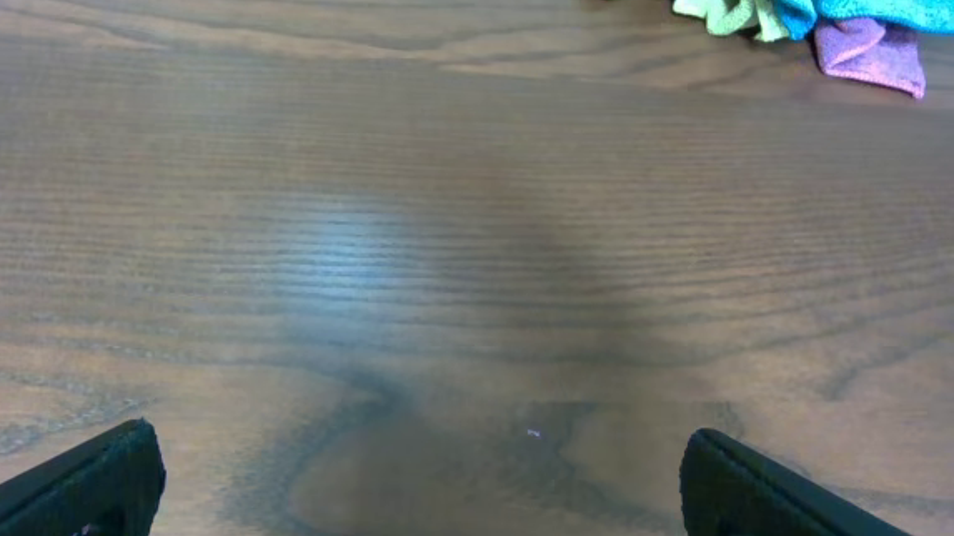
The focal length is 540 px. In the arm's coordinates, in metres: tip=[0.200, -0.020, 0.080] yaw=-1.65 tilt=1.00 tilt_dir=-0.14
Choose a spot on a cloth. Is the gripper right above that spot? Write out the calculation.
Cloth: pixel (866, 49)
Going straight down, the gripper lands at: (387, 532)
Error right in the image ≈ 0.272 m
Error up in the image ≈ 0.263 m
Image right, in the arm's axes = (cos(yaw), sin(yaw)) = (cos(-1.65), sin(-1.65)) = (-0.079, -0.997)
Image up, in the arm's axes = (-sin(yaw), cos(yaw)) = (0.997, -0.079)
Move = error right * image right + error up * image up = 0.272 * (-0.079, -0.997) + 0.263 * (0.997, -0.079) = (0.241, -0.292) m
Goal = tip + move = (0.200, -0.020) + (0.241, -0.292) = (0.441, -0.312) m
Length of the move = sqrt(0.241^2 + (-0.292)^2) = 0.379 m
Lined up (within 0.02 m)? 0.379 >= 0.02, so no
